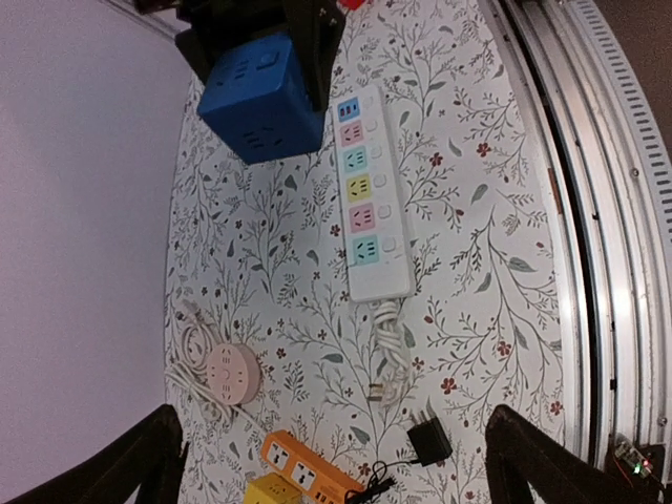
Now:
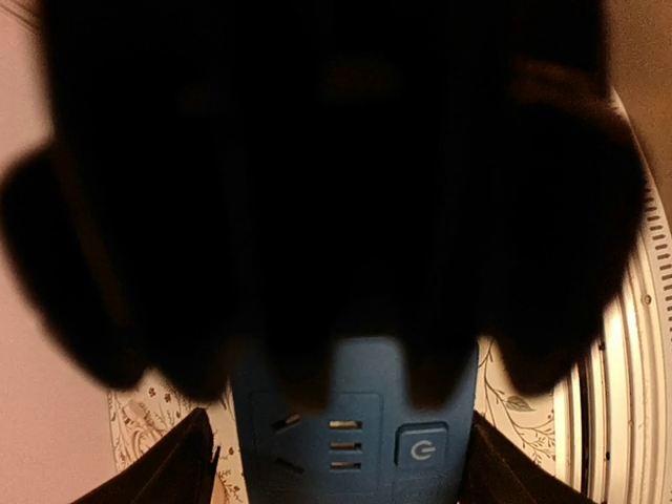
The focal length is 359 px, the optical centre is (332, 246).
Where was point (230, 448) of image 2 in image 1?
[268, 329]
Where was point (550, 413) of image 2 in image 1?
[551, 274]
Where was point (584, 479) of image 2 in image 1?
[591, 348]
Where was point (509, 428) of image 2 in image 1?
[514, 289]
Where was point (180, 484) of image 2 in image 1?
on the gripper
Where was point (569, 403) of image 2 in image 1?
[569, 268]
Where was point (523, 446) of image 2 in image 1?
[528, 307]
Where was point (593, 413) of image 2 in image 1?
[593, 277]
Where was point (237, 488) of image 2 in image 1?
[272, 368]
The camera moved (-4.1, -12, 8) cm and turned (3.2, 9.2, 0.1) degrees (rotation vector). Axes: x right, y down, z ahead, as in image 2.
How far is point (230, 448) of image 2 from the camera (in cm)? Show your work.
In image 1: (268, 329)
Lens distortion: too large to triangulate
Estimated depth ≈ 42.2 cm
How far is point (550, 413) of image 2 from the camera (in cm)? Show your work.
In image 1: (551, 274)
Lens distortion: too large to triangulate
Estimated depth ≈ 29.3 cm
